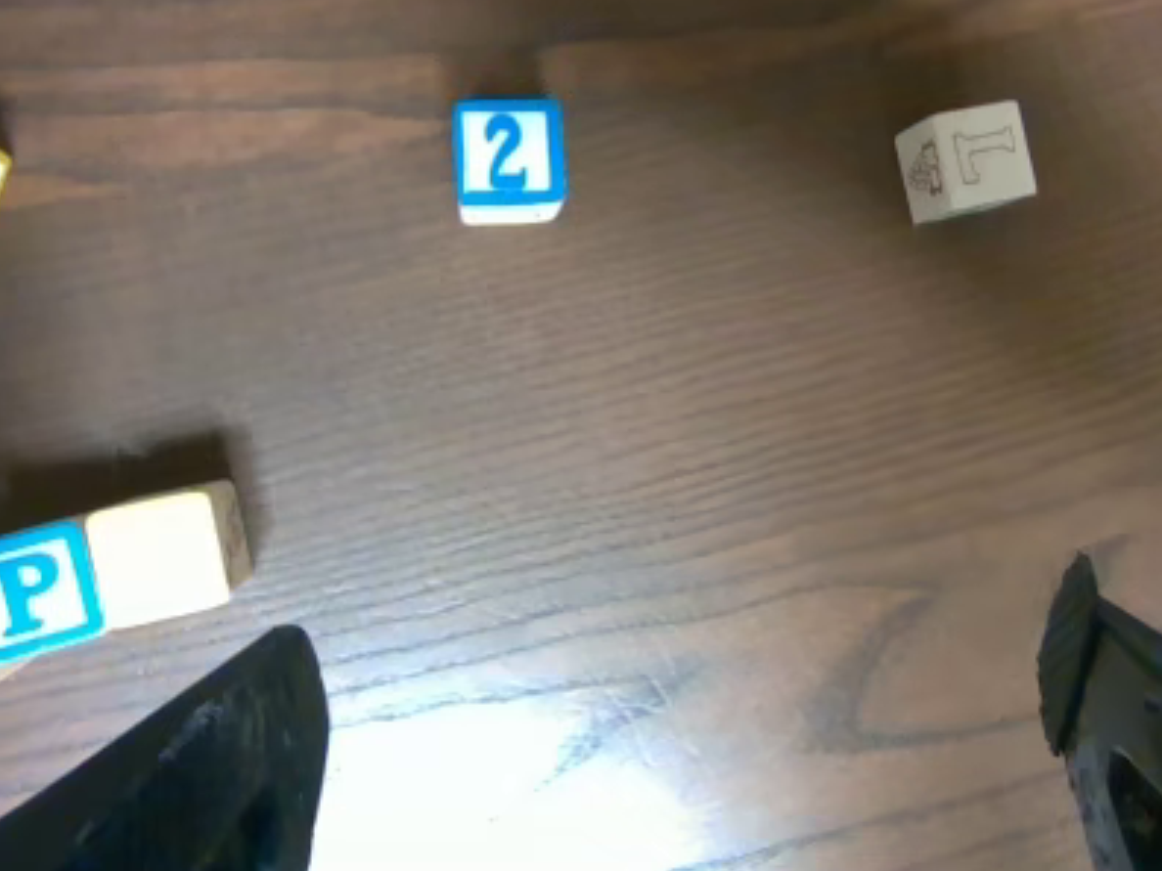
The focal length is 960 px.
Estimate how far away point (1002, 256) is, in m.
0.33
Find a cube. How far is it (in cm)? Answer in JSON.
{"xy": [509, 133], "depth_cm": 26.4}
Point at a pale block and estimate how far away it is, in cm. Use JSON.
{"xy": [168, 549], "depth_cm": 24.2}
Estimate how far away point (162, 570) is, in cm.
24.2
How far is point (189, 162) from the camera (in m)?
0.28
